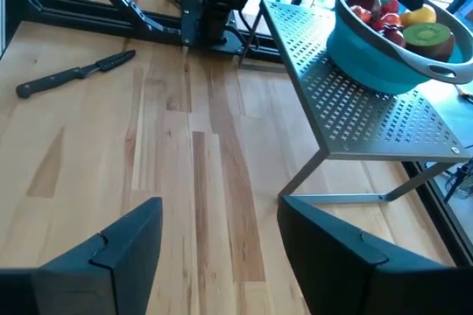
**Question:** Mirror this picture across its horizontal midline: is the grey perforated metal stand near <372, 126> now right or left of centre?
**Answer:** right

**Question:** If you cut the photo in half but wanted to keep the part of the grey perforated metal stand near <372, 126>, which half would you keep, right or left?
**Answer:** right

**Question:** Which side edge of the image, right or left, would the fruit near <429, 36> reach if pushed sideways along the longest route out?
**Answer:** left

